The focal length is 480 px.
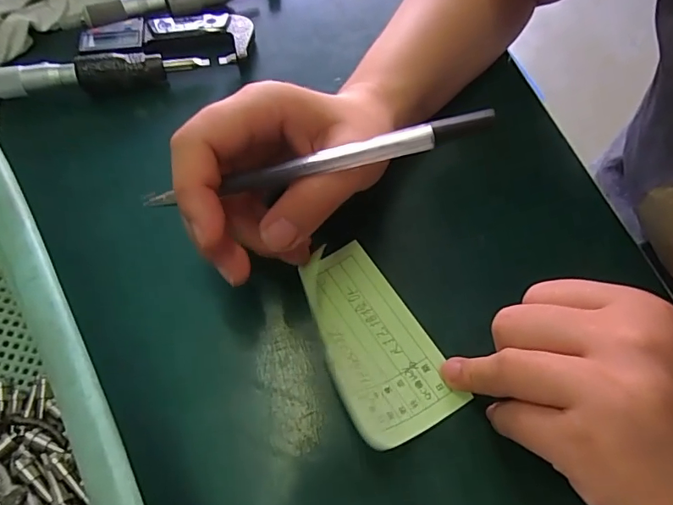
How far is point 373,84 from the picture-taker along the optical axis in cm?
24.5

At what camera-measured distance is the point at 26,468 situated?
17.8 centimetres

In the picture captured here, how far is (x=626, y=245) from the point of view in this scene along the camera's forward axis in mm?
256

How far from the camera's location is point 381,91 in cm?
24.1

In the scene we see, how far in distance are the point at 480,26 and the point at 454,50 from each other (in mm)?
24

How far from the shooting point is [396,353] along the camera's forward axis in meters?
0.222

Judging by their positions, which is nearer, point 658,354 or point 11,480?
point 658,354

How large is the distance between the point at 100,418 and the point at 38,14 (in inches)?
12.42

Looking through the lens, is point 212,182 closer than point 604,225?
Yes

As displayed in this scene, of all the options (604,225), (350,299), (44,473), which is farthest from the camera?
(604,225)

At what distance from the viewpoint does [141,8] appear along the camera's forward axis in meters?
0.332

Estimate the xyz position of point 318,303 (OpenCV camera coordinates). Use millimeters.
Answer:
(-8, 24, 226)

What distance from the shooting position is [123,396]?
212 millimetres

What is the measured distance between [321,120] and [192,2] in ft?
0.661

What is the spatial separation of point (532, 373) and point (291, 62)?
25.3 cm

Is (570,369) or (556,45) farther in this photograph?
(556,45)

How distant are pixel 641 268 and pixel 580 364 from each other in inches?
4.83

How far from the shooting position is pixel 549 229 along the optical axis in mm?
268

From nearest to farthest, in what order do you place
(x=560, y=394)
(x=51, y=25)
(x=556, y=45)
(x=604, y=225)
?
(x=560, y=394)
(x=604, y=225)
(x=51, y=25)
(x=556, y=45)

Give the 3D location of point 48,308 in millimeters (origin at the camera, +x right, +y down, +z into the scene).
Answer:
(-88, 17, 147)

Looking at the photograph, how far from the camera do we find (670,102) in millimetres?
203

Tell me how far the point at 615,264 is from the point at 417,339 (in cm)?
11.8

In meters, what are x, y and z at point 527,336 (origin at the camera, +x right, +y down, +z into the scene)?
(0.071, 0.031, 0.176)
